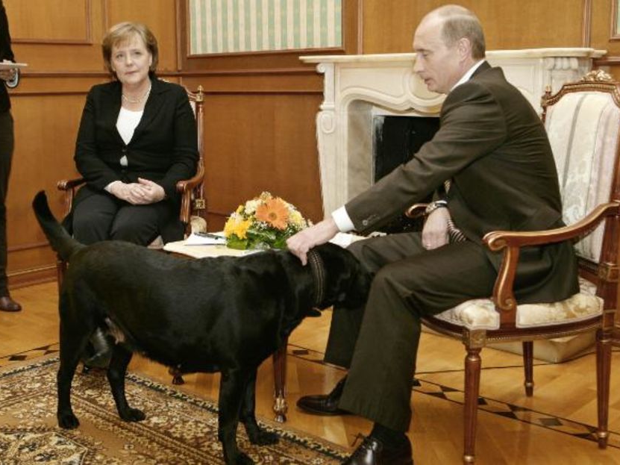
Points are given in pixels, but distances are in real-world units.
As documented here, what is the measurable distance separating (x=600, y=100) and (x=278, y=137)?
2388mm

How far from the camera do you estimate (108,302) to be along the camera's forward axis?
7.83 ft

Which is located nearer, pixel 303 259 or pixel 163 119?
pixel 303 259

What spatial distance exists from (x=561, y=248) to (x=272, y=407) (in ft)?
3.72

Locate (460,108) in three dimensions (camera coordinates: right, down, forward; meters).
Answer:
(0.44, -0.36, 2.42)

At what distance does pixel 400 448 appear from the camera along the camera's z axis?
239 centimetres

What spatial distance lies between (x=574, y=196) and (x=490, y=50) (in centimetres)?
129

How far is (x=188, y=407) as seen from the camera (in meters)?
2.91

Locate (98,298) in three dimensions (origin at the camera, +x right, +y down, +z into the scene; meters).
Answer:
(-0.62, 0.19, 2.42)

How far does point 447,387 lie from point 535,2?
176 centimetres

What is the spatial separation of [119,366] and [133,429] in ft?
0.70

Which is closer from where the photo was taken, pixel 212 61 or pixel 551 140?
pixel 551 140

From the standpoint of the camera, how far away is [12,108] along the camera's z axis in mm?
4540

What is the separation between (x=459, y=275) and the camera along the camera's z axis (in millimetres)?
2451

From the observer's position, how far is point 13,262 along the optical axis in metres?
4.69

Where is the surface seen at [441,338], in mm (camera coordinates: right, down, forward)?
(598, 483, 3800)

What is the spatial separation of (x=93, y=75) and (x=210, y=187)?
1008 mm

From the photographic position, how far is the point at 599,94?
281 centimetres

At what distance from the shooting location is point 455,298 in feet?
8.07

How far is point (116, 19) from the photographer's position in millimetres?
4995

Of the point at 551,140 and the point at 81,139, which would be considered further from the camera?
the point at 81,139

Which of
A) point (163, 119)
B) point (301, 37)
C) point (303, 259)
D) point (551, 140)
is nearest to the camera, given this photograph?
point (303, 259)

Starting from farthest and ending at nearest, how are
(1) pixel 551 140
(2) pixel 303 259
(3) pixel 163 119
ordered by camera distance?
(3) pixel 163 119 → (1) pixel 551 140 → (2) pixel 303 259
